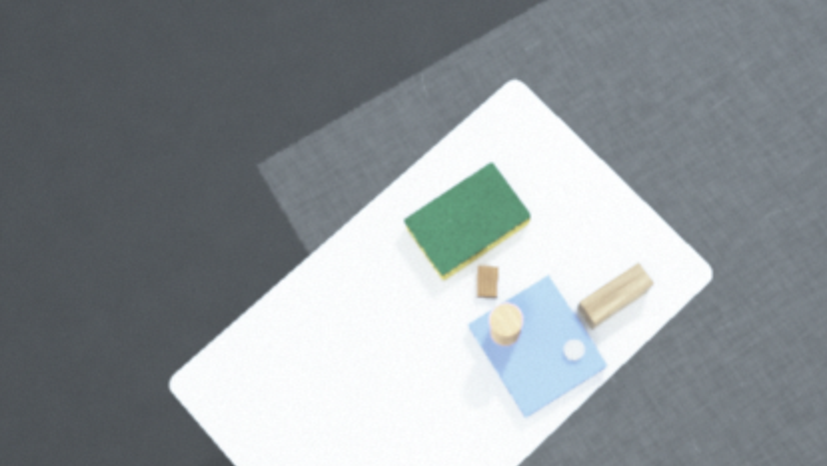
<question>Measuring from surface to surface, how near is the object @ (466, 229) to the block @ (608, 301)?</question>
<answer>About 10.2 cm</answer>
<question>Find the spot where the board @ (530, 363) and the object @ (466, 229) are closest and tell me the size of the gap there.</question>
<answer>About 5.4 cm</answer>
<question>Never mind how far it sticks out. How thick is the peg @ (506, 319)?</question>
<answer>About 3.2 cm</answer>
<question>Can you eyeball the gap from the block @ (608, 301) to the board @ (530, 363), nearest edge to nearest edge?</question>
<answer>About 0.8 cm</answer>
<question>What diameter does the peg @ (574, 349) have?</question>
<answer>About 2.0 cm</answer>
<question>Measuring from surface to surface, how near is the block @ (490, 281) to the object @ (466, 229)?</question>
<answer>About 0.7 cm</answer>
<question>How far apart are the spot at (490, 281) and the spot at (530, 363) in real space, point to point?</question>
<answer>About 9.6 cm</answer>
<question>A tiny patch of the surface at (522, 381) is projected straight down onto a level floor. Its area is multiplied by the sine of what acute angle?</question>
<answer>About 90°</answer>
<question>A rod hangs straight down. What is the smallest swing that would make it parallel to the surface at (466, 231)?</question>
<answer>About 90°</answer>
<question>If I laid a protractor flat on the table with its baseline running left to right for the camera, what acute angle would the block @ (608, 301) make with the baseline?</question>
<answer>About 33°</answer>
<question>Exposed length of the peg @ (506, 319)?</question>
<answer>About 6.0 cm</answer>
